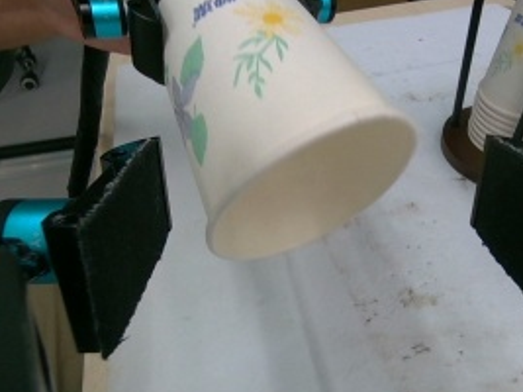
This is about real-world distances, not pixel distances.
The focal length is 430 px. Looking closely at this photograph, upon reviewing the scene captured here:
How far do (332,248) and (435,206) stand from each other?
83 mm

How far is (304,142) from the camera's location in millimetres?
101

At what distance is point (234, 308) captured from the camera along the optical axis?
252 millimetres

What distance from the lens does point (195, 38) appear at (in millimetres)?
129

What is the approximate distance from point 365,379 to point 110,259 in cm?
17.8

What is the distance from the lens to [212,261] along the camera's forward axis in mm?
279

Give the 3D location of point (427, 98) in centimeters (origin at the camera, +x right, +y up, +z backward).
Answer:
(15.9, 9.3, -39.5)

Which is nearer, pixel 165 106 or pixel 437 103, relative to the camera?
pixel 437 103

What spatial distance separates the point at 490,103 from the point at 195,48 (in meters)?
0.249

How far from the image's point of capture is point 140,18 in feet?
0.454

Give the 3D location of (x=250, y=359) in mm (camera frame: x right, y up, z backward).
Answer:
(-6, -87, -229)

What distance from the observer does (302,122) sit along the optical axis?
10.3 cm

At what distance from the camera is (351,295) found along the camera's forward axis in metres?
0.251

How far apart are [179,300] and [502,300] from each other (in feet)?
0.620

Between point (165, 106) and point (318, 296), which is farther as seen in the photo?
point (165, 106)

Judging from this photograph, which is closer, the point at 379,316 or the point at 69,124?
the point at 379,316

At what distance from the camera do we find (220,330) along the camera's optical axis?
0.797ft
